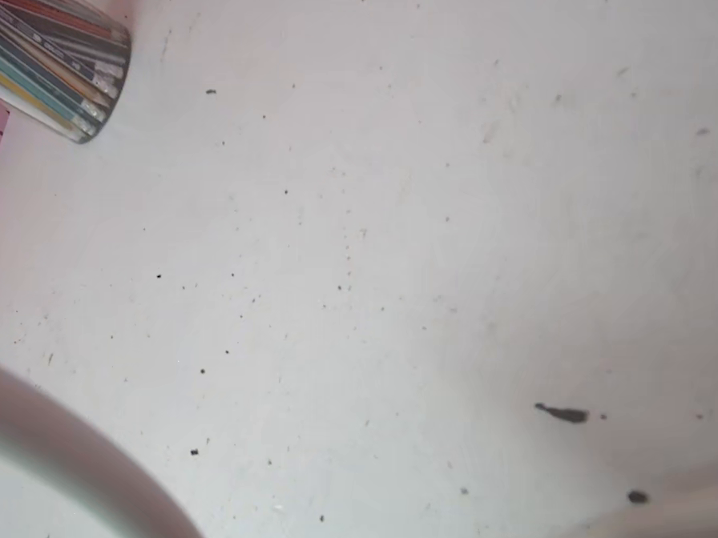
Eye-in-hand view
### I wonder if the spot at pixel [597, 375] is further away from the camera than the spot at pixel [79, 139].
no

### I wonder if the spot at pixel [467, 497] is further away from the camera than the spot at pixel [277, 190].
no

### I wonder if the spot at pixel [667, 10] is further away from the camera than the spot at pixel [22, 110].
no

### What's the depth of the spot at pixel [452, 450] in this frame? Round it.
Estimated at 6 inches.

